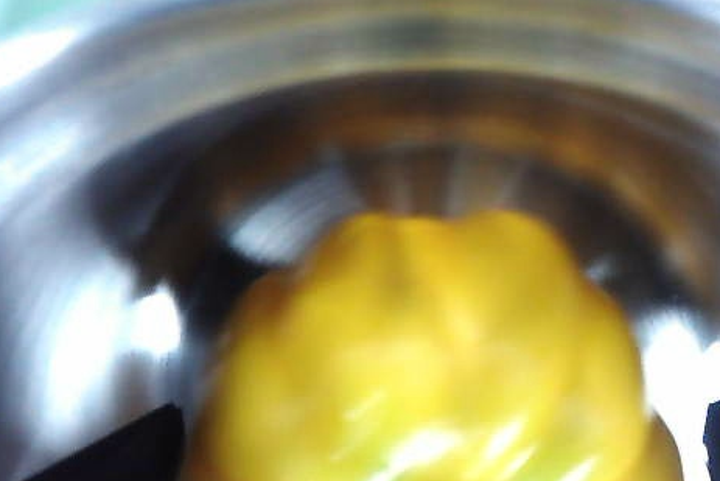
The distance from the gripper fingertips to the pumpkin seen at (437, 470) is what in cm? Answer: About 2.9 cm straight-line.
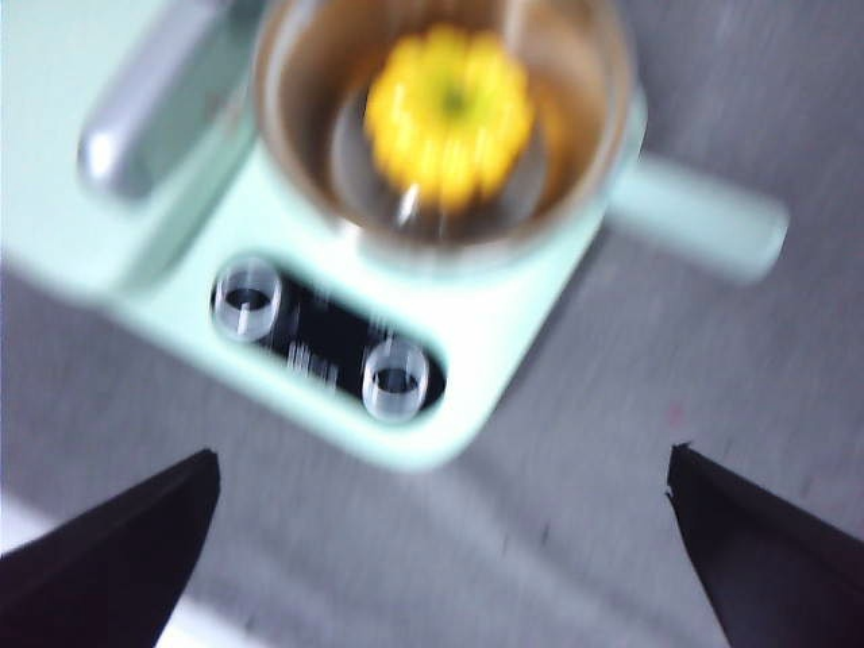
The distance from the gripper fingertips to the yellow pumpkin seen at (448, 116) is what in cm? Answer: About 20.1 cm straight-line.
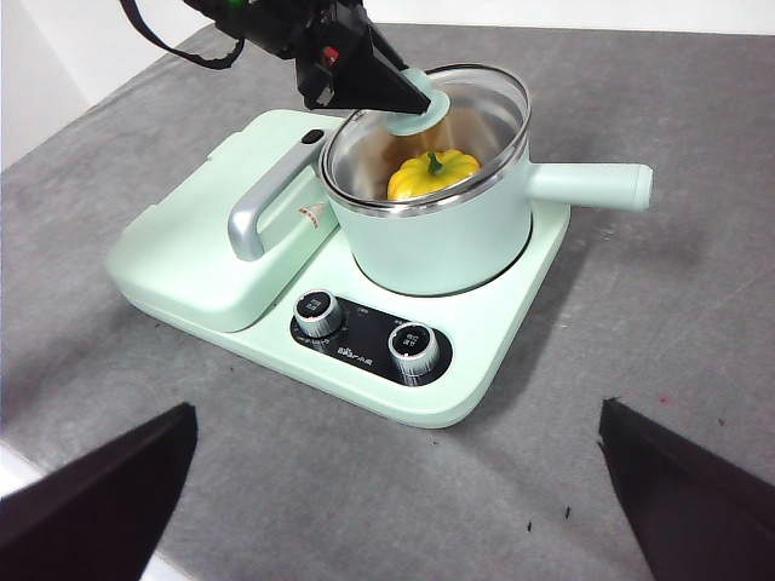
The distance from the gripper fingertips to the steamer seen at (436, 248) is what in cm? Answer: About 26.5 cm straight-line.
